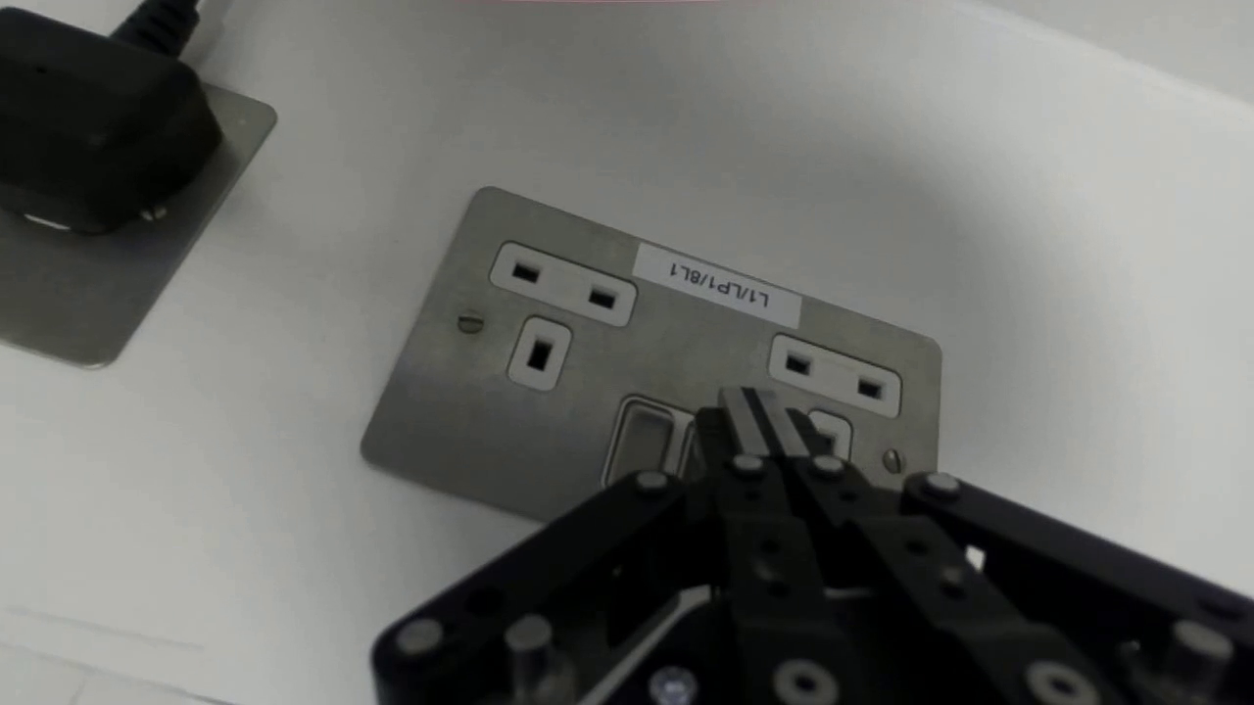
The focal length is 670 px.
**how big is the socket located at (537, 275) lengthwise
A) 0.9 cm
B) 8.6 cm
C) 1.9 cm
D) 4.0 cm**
D

